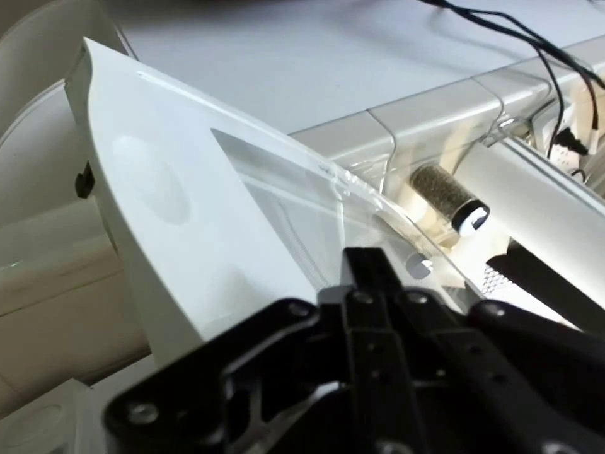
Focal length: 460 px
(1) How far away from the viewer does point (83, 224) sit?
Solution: 402mm
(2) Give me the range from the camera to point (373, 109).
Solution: 528mm
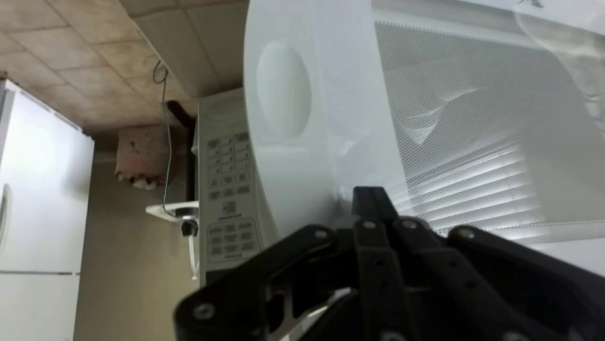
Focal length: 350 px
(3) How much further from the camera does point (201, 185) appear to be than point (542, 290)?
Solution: 322mm
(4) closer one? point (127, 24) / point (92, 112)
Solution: Point (127, 24)
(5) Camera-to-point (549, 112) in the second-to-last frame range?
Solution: 606mm
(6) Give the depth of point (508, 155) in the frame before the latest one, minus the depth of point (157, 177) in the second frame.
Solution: -1835mm
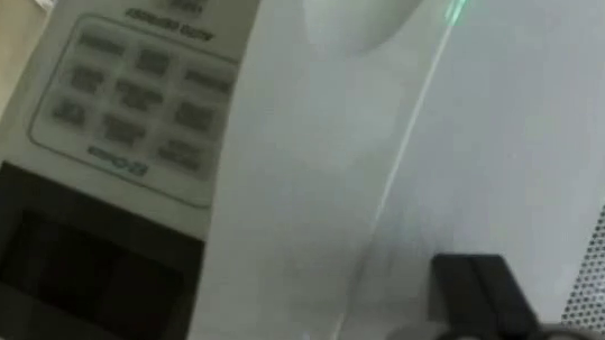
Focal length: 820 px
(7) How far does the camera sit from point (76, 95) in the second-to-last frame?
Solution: 2073mm
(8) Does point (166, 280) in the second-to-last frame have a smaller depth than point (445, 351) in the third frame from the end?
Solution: No
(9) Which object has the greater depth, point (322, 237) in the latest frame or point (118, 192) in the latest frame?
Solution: Point (118, 192) in the latest frame
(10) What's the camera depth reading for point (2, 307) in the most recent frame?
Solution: 248mm
